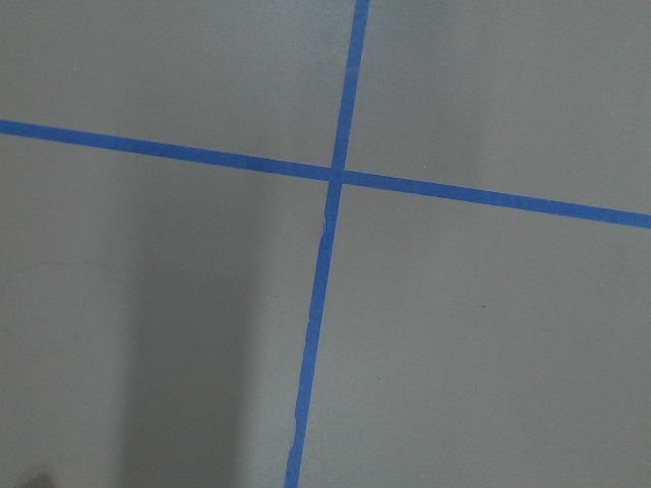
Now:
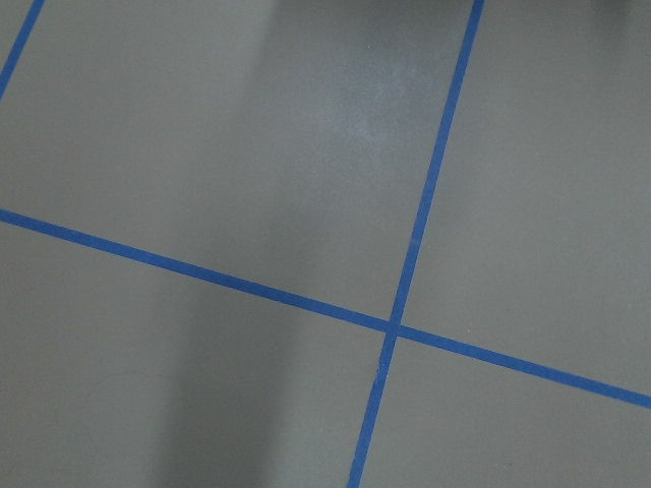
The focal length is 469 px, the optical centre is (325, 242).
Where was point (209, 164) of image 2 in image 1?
out of view
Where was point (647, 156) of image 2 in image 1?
out of view
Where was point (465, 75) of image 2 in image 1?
out of view
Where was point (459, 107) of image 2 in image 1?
out of view
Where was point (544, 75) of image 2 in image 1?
out of view
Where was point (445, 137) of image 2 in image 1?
out of view
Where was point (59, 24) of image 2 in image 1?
out of view
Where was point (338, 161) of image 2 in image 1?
out of view
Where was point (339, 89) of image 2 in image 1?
out of view
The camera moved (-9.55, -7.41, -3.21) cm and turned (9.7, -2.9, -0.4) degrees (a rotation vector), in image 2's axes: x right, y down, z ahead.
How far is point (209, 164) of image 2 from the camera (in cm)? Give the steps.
Match in image 1: out of view, so can't triangulate
Estimated depth ≈ 41.5 cm
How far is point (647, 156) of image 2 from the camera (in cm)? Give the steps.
Match in image 1: out of view, so can't triangulate
Estimated depth ≈ 41.2 cm
